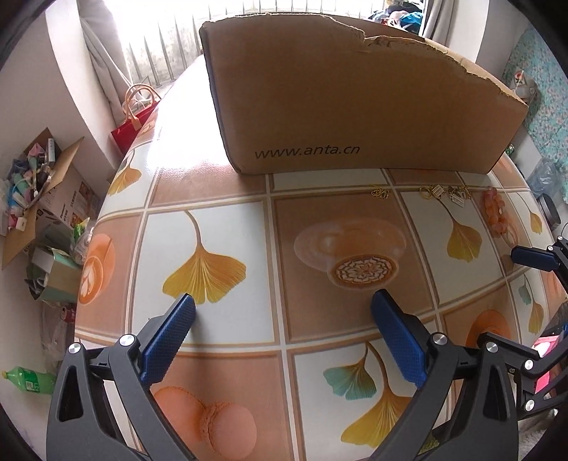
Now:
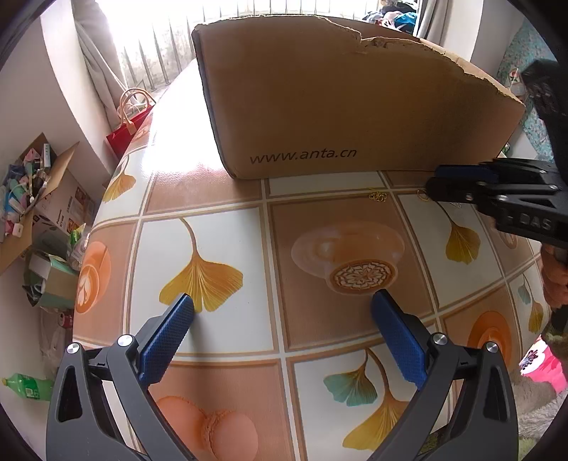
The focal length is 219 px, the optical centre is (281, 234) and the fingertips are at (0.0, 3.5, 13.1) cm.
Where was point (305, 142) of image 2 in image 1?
[308, 139]
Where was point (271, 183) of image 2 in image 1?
[275, 178]
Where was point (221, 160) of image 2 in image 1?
[227, 154]
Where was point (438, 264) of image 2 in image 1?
[438, 261]
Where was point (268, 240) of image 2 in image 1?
[271, 233]
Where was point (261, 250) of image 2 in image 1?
[264, 243]
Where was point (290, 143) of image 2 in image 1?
[294, 139]
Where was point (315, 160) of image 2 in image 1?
[319, 156]
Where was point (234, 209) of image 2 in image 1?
[238, 203]
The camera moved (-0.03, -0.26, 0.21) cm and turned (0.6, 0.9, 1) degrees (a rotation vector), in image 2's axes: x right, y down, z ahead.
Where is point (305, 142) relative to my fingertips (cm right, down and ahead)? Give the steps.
Same point in image 1: (308, 139)
Lens distortion: small
Corrected for the turn = (308, 139) rotated by (-0.6, -0.9, -1) degrees = (303, 141)
Disparity in x = 303 − 305 = -2 px, too small to triangulate
Depth ≈ 13.2 cm
Right of the camera ≈ 1.6 cm
Down from the camera ≈ -5.9 cm
From the fingertips = (right, down, depth) − fingertips = (1.6, -5.9, 13.2) − (0.0, 3.5, 13.1) = (1.6, -9.4, 0.1) cm
Between the fingers? no
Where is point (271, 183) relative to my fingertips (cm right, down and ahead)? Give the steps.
Same point in image 1: (275, 178)
Lens distortion: small
Corrected for the turn = (275, 178) rotated by (-0.6, -0.9, -1) degrees = (271, 181)
Disparity in y = 181 − 183 = -2 px, too small to triangulate
Depth ≈ 15.7 cm
Right of the camera ≈ -0.8 cm
Down from the camera ≈ -3.8 cm
From the fingertips = (right, down, depth) − fingertips = (-0.8, -3.8, 15.7) − (0.0, 3.5, 13.1) = (-0.8, -7.3, 2.6) cm
Between the fingers? no
